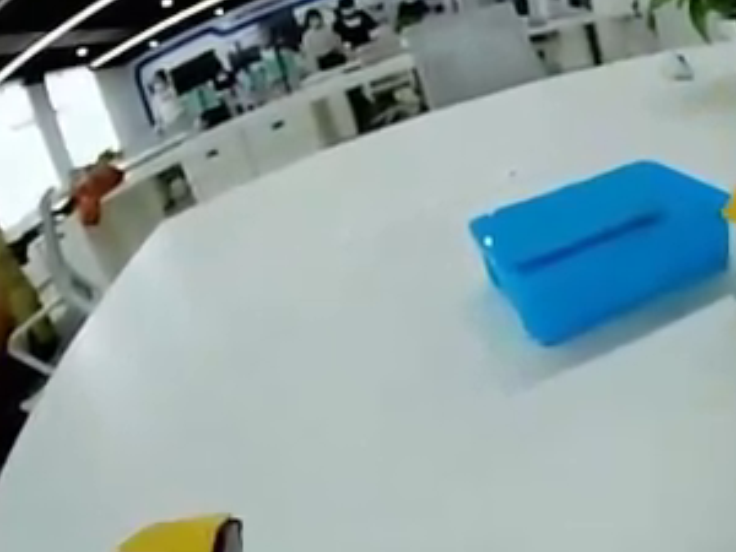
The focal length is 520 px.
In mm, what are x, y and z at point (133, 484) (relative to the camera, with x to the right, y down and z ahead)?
(-195, 155, 356)

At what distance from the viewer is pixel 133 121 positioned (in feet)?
18.385

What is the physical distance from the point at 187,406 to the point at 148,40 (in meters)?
6.276

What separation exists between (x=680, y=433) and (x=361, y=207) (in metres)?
0.526

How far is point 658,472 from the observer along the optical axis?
200 millimetres

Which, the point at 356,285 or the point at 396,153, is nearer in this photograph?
the point at 356,285

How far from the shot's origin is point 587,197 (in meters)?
0.382

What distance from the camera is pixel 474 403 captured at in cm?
29.5

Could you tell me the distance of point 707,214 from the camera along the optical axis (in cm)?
28.3

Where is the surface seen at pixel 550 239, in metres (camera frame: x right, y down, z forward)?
(0.144, -0.029, 0.390)

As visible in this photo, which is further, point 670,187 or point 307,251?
point 307,251

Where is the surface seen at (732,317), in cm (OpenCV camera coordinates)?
(22.0, 2.7, 25.9)

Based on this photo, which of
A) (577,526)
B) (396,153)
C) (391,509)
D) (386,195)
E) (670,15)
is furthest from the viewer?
(670,15)

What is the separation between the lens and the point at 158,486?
13.53 inches

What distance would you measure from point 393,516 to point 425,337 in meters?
0.152

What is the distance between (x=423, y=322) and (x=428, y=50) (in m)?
1.455

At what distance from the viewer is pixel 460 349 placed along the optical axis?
34.6 cm

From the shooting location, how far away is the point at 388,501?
0.258m

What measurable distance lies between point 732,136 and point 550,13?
10.199 feet

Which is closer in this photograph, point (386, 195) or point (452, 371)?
point (452, 371)

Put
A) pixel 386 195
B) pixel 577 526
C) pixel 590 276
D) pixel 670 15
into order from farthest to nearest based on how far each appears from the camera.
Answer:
1. pixel 670 15
2. pixel 386 195
3. pixel 590 276
4. pixel 577 526

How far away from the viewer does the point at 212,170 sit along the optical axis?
2.681 m

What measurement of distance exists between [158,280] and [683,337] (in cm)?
72.7
